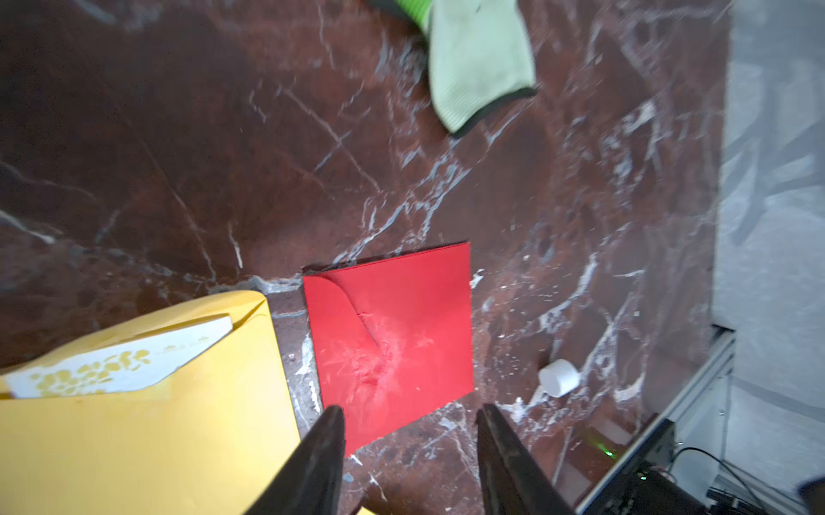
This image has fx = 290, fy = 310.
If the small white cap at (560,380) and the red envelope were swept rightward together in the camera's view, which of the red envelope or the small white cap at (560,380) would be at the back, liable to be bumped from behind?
the red envelope
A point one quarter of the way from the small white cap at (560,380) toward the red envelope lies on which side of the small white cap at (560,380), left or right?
left
